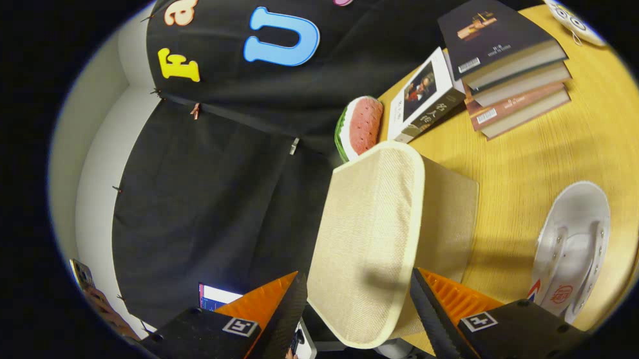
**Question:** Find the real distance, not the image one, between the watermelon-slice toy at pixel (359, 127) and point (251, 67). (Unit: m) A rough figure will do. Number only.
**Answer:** 0.59

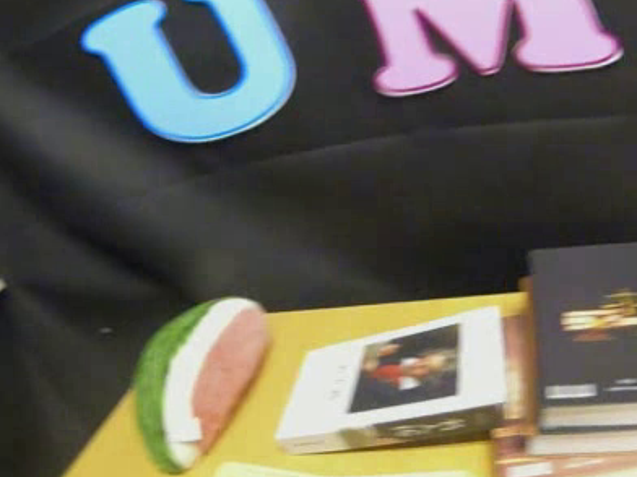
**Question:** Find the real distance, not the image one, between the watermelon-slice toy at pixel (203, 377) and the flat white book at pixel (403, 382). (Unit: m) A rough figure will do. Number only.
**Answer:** 0.24

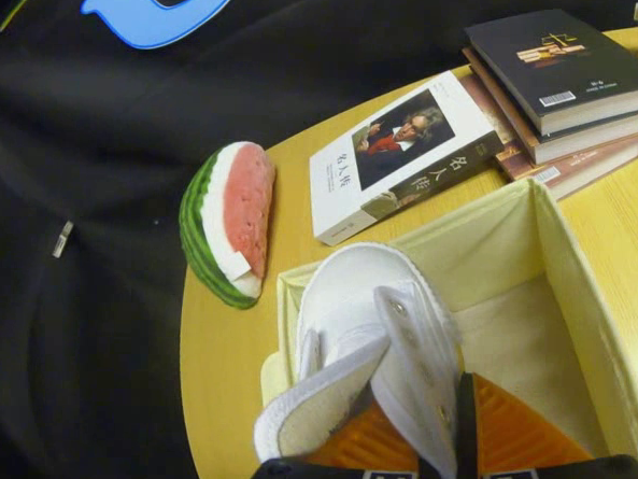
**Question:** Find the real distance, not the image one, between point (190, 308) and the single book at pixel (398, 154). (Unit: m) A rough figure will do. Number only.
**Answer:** 0.48

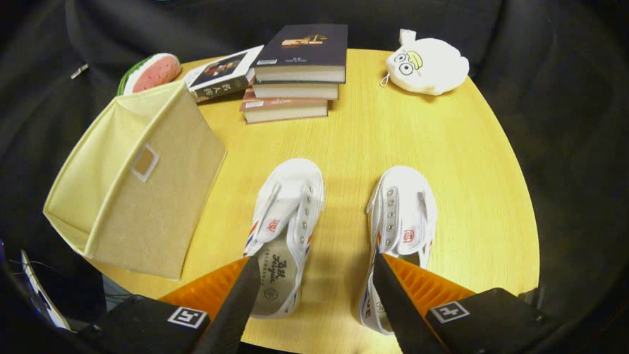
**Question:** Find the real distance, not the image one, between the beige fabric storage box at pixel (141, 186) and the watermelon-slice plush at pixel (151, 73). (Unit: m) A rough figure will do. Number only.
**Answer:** 0.52

